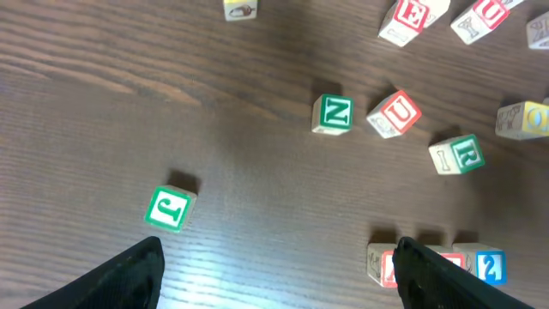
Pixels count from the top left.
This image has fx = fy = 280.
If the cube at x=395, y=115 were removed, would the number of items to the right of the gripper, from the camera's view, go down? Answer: Yes.
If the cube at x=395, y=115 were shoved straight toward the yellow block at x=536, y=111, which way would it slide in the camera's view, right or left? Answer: Right.
